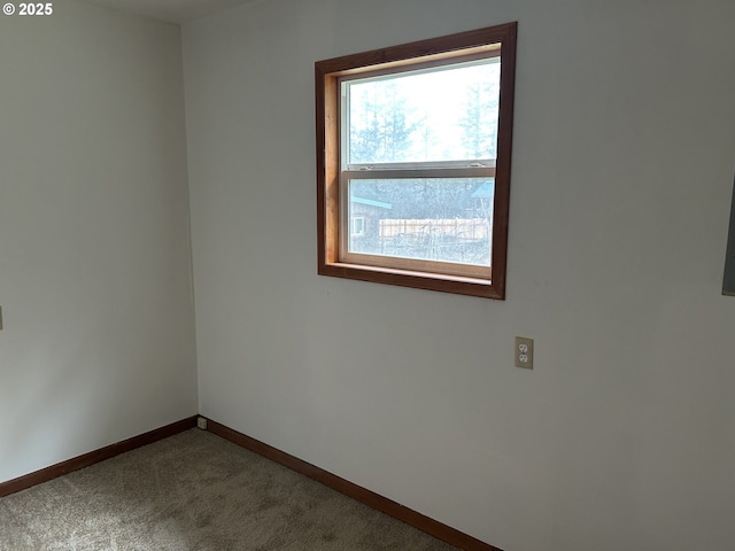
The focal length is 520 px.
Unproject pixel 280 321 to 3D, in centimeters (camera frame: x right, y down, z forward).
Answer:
(-49, 26, 291)

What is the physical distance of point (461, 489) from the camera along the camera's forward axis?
2277mm

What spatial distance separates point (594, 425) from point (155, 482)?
226cm

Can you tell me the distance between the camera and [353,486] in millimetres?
2672

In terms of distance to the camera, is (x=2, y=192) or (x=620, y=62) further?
(x=2, y=192)

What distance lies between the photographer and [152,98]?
10.1 feet

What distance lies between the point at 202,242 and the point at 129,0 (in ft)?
4.53

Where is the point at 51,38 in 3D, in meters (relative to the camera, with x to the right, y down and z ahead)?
(-1.61, -1.21, 2.62)

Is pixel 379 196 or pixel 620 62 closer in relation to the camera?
pixel 620 62

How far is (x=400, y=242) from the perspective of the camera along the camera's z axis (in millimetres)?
2428

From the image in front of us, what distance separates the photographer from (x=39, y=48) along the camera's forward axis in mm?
2592

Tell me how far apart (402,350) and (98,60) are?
2.28m

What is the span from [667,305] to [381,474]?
1.53 metres

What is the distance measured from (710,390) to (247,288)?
2315mm

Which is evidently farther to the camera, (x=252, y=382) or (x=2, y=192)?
(x=252, y=382)

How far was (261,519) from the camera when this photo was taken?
2.49m

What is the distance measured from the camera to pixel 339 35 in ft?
7.90

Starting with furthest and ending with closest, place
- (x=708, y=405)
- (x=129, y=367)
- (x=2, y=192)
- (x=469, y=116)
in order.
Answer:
(x=129, y=367) > (x=2, y=192) > (x=469, y=116) > (x=708, y=405)

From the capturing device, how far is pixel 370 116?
97.0 inches

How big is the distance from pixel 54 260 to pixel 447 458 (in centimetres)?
226

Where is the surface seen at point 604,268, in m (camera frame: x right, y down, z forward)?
(0.83, -0.03, 1.81)

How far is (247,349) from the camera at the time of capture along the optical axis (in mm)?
3131

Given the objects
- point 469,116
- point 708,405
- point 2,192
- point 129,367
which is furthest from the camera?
point 129,367
